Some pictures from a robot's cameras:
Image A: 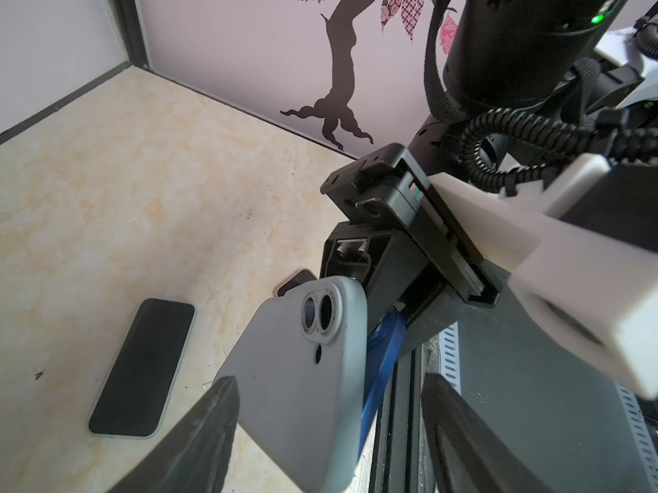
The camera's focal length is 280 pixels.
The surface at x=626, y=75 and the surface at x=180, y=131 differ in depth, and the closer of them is the surface at x=626, y=75.
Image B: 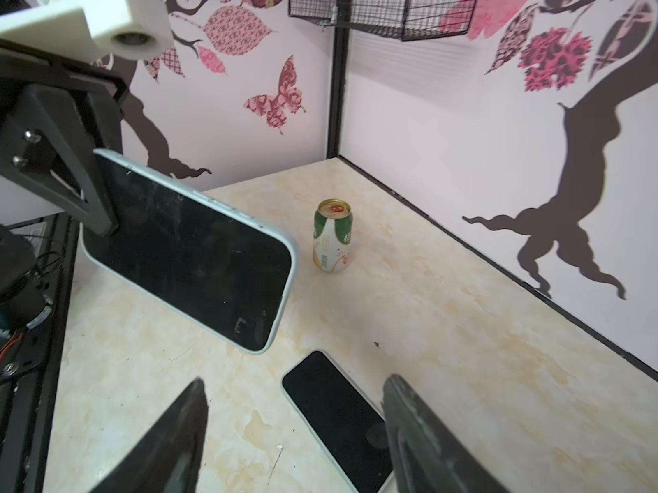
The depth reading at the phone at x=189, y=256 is 0.157 m.
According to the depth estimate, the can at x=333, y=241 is 0.461 m from the camera.
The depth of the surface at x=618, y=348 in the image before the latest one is 0.063 m.
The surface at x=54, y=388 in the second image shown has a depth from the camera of 0.330 m.
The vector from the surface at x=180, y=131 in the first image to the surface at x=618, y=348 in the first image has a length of 0.685 m.
